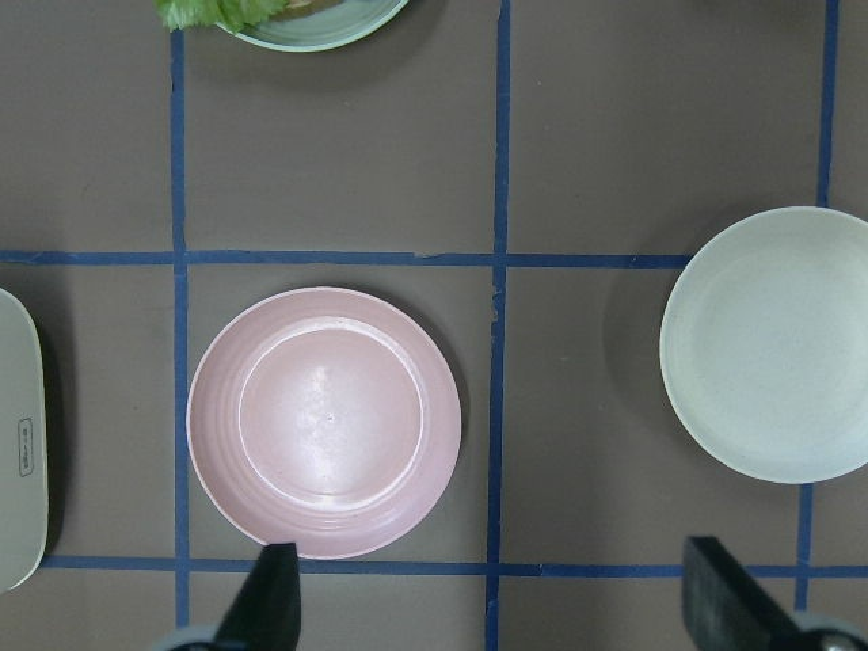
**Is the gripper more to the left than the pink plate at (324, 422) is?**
Nope

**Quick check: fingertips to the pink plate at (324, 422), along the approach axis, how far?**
The pink plate at (324, 422) is 32.1 centimeters ahead.

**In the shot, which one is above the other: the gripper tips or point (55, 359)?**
Point (55, 359) appears above the gripper tips in the shot.

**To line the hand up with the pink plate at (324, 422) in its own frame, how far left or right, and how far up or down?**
Move 10.2 centimeters to the left and 5.2 centimeters down.

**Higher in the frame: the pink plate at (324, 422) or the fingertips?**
In the frame, the pink plate at (324, 422) appears higher than the fingertips.

